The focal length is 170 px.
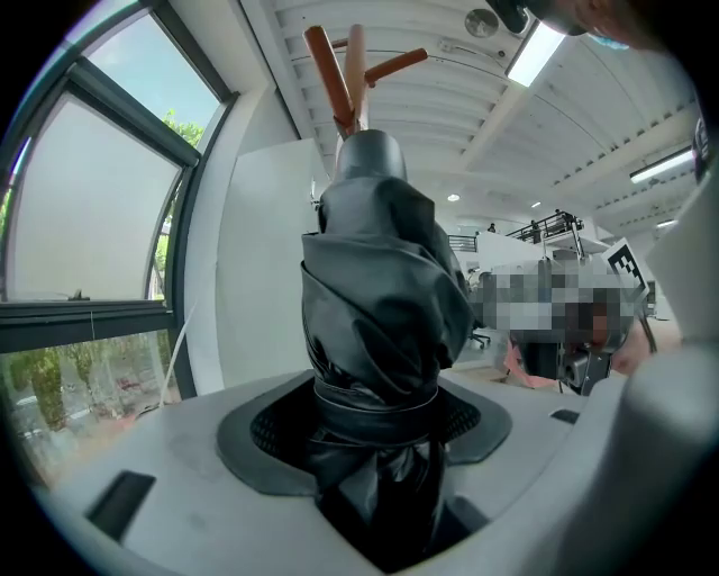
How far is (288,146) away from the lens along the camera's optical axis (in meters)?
0.600

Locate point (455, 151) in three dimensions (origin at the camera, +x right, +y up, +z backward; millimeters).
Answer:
(1173, 1713, -1635)

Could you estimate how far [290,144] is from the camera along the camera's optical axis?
1.966ft

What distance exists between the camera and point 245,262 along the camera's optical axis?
590 mm

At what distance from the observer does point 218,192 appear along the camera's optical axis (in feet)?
1.985

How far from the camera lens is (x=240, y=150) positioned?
0.626m

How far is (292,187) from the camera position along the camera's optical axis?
59.0cm

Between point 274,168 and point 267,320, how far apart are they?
638 mm

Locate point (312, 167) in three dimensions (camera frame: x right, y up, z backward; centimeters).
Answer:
(-21.1, 51.7, -62.5)

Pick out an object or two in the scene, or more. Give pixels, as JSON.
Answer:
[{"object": "folded black fabric umbrella", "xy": [383, 291]}]

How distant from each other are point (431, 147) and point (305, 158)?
76.01 inches

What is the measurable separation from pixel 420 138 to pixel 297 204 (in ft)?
6.318

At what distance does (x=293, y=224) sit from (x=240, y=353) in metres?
0.558

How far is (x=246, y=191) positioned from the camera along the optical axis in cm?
60.1

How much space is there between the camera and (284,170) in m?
0.595
